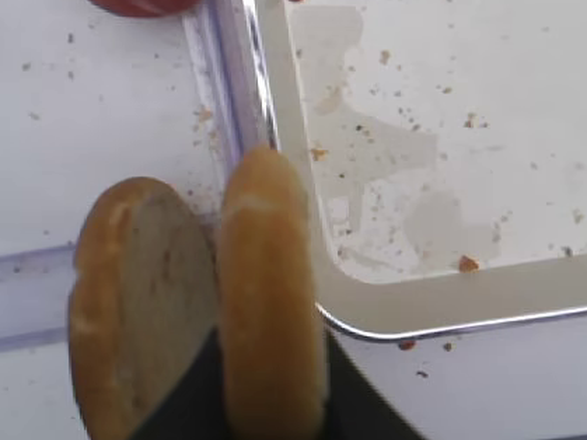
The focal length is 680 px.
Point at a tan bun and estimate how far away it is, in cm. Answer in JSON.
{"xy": [271, 324], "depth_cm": 8.5}
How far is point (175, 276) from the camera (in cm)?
19.9
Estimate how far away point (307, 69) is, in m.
0.219
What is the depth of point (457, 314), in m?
0.217
